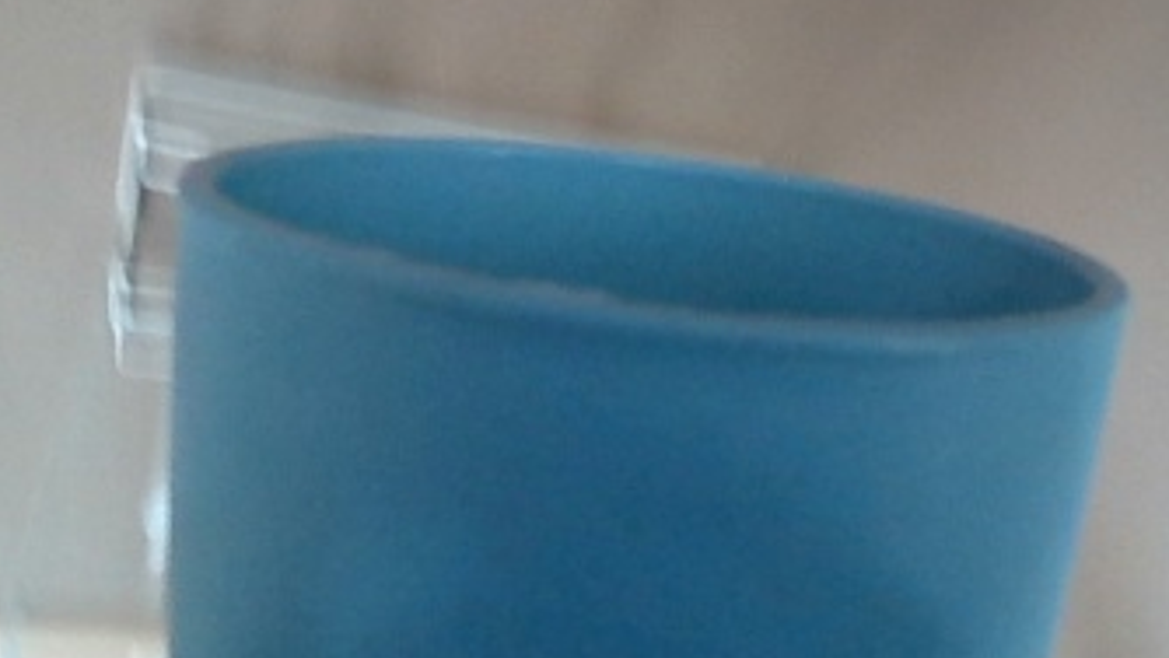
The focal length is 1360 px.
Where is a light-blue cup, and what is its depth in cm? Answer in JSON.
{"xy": [624, 575], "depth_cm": 8.9}
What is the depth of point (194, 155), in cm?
47.9
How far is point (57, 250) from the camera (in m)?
0.503
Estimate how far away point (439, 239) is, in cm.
16.0
